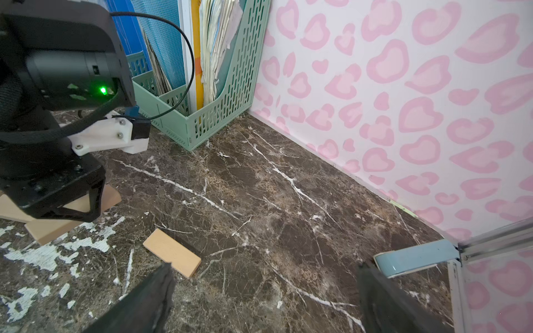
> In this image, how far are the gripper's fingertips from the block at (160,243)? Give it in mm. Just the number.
269
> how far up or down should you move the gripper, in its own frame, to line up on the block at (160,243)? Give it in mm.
146 down
